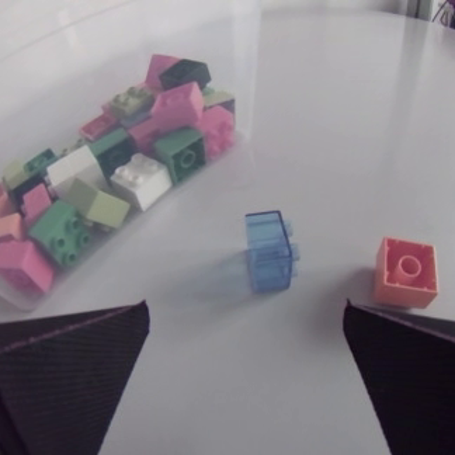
[request] Picture this frame reflected across its vertical center line. On which side of the green brick at (x=179, y=146), right or left, does the translucent blue brick at (x=273, y=253) land?
[reply] Left.
[request] With a horizontal ruler's zero at the left edge of the photo, which has the smaller reading, the green brick at (x=179, y=146) or the translucent blue brick at (x=273, y=253)?
[reply] The green brick.
